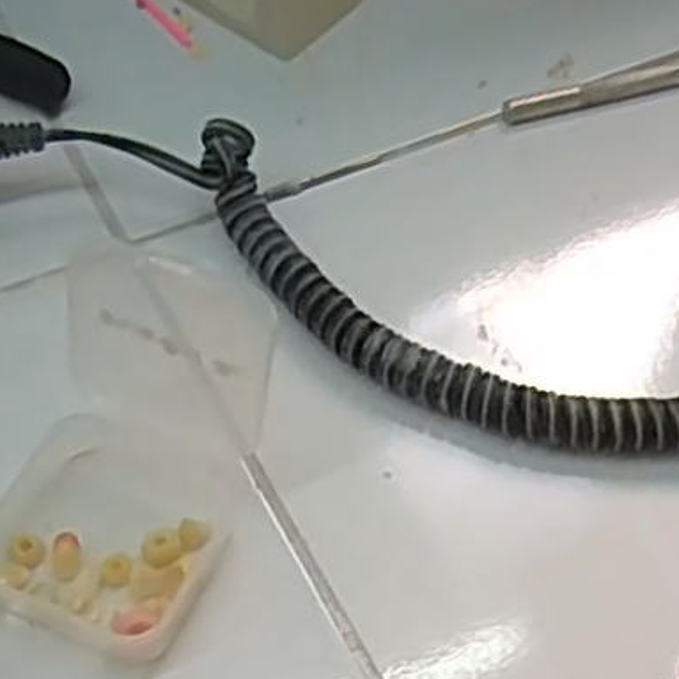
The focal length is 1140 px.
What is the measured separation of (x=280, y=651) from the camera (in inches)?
11.55

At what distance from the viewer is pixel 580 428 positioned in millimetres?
322

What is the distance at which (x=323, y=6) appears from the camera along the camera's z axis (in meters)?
0.421

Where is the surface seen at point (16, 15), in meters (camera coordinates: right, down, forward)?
(-0.118, -0.119, 0.434)

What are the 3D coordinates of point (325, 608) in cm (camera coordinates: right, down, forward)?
(-0.4, 7.2, 30.0)

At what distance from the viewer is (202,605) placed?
0.981ft

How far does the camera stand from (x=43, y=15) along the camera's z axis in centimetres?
43.5

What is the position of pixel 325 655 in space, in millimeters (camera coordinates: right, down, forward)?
(-3, 83, 293)

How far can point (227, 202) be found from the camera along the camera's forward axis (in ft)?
1.198

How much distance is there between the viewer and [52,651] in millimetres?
290

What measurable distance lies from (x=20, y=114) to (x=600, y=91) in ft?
0.669

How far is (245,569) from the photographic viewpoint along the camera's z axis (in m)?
0.305

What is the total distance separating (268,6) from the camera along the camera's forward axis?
0.411 meters
